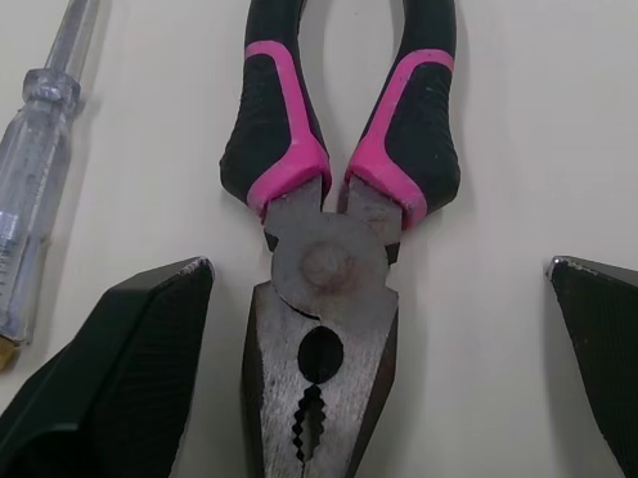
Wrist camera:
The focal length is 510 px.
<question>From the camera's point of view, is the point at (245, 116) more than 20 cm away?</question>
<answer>no</answer>
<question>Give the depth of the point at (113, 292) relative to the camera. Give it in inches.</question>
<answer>3.0 in</answer>
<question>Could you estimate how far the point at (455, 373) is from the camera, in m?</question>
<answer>0.092 m</answer>
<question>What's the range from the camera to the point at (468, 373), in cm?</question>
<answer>9.2 cm</answer>
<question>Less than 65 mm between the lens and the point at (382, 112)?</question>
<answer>no</answer>
